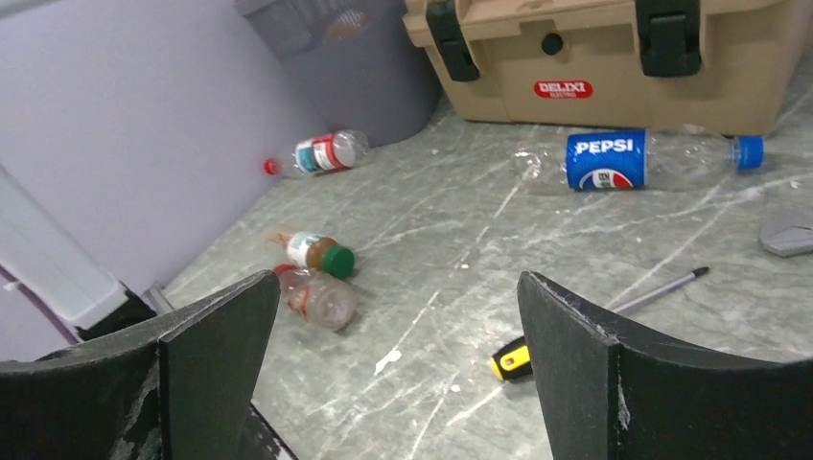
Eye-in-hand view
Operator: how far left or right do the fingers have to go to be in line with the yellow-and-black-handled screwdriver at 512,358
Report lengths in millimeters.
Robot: 86 millimeters to the right
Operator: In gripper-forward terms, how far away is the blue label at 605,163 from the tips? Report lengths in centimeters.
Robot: 24.8 centimeters
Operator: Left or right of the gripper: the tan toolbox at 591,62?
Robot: right
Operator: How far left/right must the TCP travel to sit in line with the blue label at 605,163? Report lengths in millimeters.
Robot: 203 millimeters to the right
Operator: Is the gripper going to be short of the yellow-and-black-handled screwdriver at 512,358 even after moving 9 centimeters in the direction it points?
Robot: no
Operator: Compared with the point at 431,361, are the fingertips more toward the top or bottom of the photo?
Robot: top
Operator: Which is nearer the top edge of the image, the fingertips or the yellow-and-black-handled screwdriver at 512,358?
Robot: the fingertips
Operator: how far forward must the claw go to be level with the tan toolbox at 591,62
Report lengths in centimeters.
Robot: 36.2 centimeters
